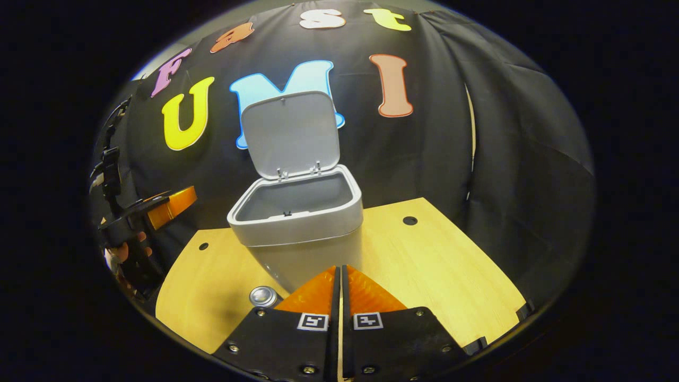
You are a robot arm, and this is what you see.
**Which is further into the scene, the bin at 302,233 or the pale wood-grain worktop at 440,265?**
the pale wood-grain worktop

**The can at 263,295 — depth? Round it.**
9 inches

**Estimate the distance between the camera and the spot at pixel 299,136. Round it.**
12 inches

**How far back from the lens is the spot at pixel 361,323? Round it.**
2 inches

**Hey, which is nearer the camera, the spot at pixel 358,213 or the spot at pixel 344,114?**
the spot at pixel 358,213

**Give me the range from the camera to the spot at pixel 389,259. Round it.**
16 inches

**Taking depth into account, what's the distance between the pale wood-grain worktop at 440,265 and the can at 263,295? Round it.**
16 inches

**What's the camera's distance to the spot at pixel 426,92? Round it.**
18 inches

